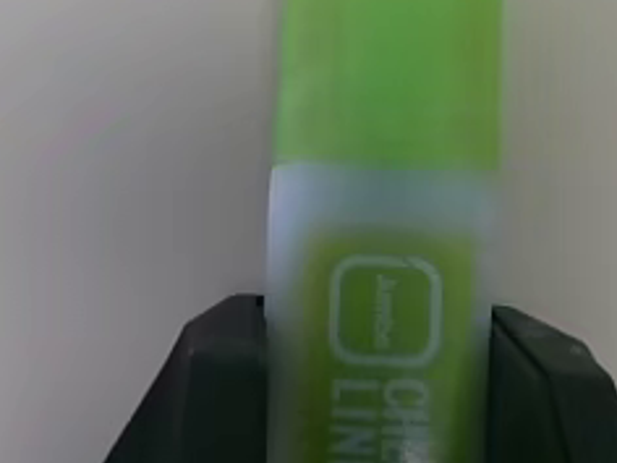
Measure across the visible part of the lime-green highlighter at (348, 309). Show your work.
True size ≈ 2.3 cm
Edge pixels: (265, 306), (487, 314)
Apparent size = √((487 - 265)² + (314 - 306)²) = 222 px
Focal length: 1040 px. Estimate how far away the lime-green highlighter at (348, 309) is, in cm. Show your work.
Distance = focal length · true size / apparent size = 1040 · 2.3 / 222 = 10.8 cm
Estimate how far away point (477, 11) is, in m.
0.110
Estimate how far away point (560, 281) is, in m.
0.119
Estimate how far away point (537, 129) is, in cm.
12.1
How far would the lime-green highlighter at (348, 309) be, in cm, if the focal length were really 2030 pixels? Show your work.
Distance = focal length · true size / apparent size = 2030 · 2.3 / 222 = 21.0 cm
